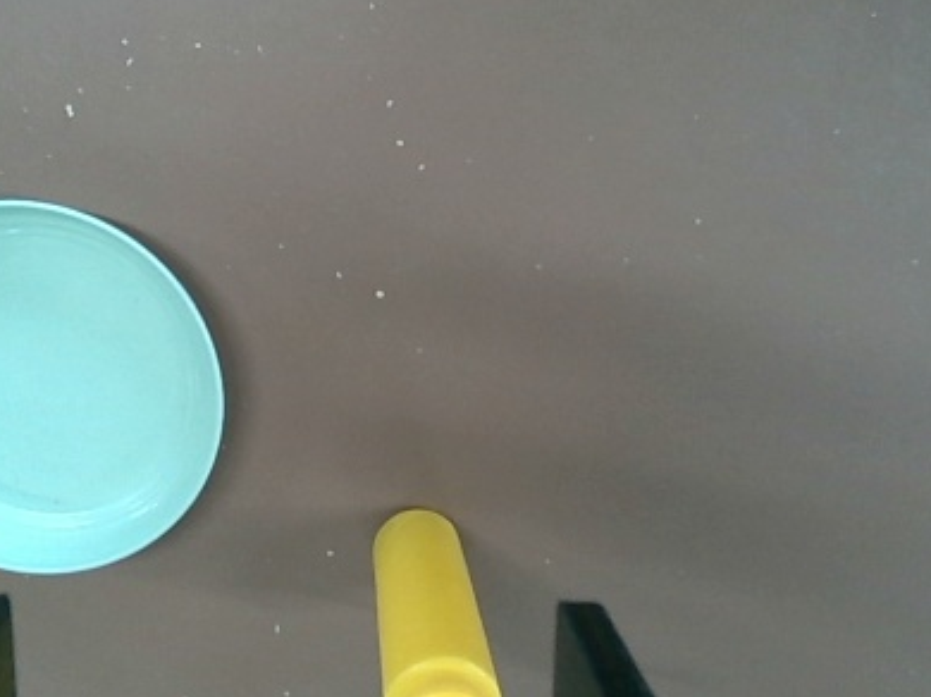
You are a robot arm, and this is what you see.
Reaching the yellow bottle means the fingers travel 1.9 inches right, 4.4 inches down and 8.0 inches forward.
